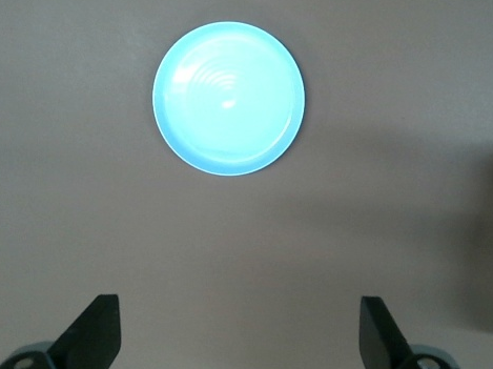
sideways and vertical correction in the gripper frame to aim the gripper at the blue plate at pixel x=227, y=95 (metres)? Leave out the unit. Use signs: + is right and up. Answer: -0.037, 0.119
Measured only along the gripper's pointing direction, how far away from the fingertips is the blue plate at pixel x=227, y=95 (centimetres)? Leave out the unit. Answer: 35.4
